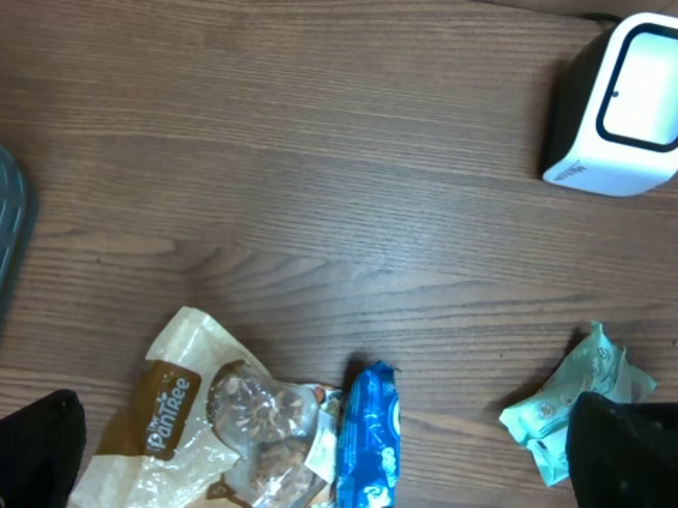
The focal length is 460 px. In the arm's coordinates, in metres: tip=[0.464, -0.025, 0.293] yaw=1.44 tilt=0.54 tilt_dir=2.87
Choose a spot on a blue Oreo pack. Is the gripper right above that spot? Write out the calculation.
Blue Oreo pack: pixel (369, 435)
Where the gripper would land: (289, 321)
Offset right in the image ≈ 0.061 m
Offset up in the image ≈ -0.084 m
Image right, in the arm's axes = (cos(yaw), sin(yaw)) = (cos(1.44), sin(1.44)) = (0.130, 0.991)
Image up, in the arm's axes = (-sin(yaw), cos(yaw)) = (-0.991, 0.130)
Move = offset right × image right + offset up × image up = 0.061 × (0.130, 0.991) + (-0.084) × (-0.991, 0.130) = (0.091, 0.050) m
Goal = tip + move = (0.464, -0.025) + (0.091, 0.050) = (0.555, 0.025) m
Length of the move = √(0.091² + 0.050²) = 0.104 m
Lined up (within 0.02 m)? 0.104 ≥ 0.02, so no
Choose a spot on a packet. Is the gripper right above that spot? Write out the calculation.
Packet: pixel (219, 442)
Where the gripper would land: (289, 321)
Offset right in the image ≈ -0.053 m
Offset up in the image ≈ -0.090 m
Image right, in the arm's axes = (cos(yaw), sin(yaw)) = (cos(1.44), sin(1.44)) = (0.130, 0.991)
Image up, in the arm's axes = (-sin(yaw), cos(yaw)) = (-0.991, 0.130)
Move = offset right × image right + offset up × image up = -0.053 × (0.130, 0.991) + (-0.090) × (-0.991, 0.130) = (0.082, -0.064) m
Goal = tip + move = (0.464, -0.025) + (0.082, -0.064) = (0.546, -0.089) m
Length of the move = √(0.082² + (-0.064)²) = 0.104 m
Lined up (within 0.02 m)? 0.104 ≥ 0.02, so no
